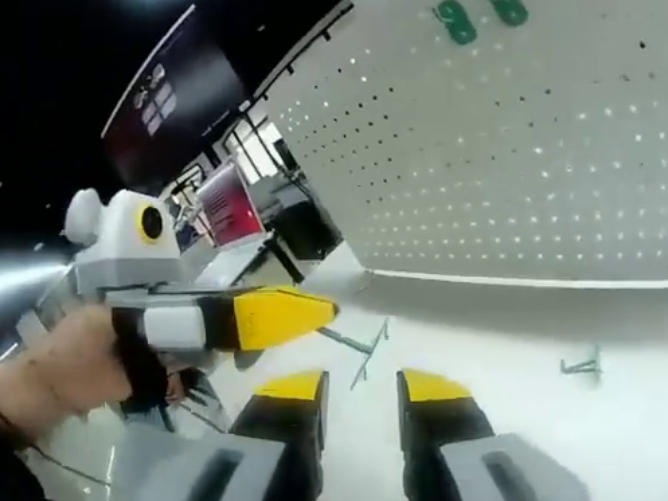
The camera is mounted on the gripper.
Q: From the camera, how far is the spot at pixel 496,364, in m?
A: Maybe 0.252 m.
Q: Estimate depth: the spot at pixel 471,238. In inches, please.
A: The camera is 13.0 in from the spot at pixel 471,238.
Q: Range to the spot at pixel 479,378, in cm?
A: 25.2 cm or so.
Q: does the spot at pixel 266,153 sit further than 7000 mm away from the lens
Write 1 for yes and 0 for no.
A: 0
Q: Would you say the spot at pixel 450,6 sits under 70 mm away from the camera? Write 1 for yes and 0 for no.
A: 0
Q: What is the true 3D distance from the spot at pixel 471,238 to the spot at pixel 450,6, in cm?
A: The distance is about 27.1 cm.
